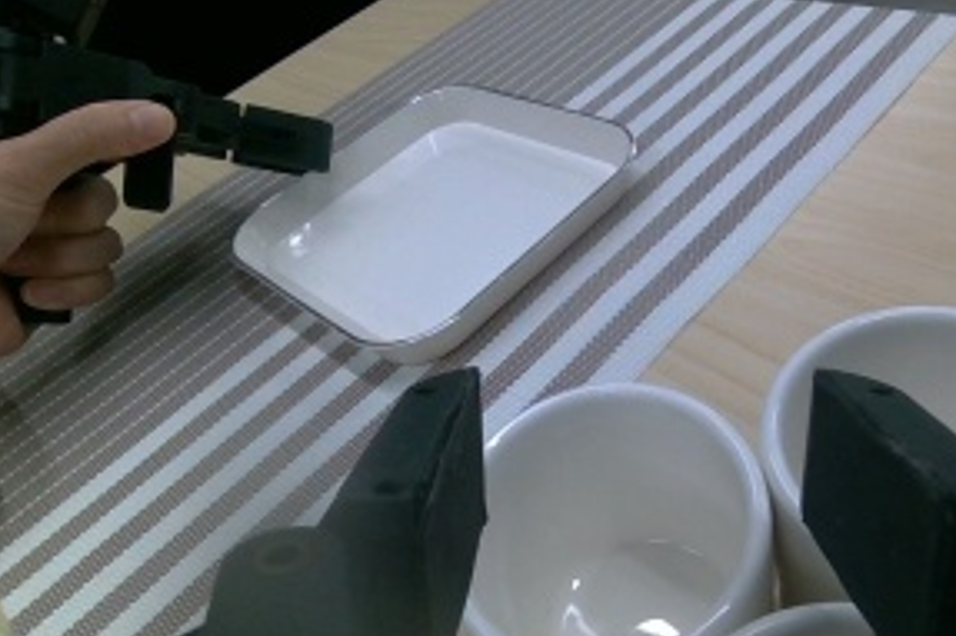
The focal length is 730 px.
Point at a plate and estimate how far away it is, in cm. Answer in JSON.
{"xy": [404, 238], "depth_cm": 32.9}
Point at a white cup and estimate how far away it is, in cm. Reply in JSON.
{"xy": [624, 567], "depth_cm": 19.7}
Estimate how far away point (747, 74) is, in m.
0.356
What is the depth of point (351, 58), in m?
0.486
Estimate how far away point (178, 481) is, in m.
0.264
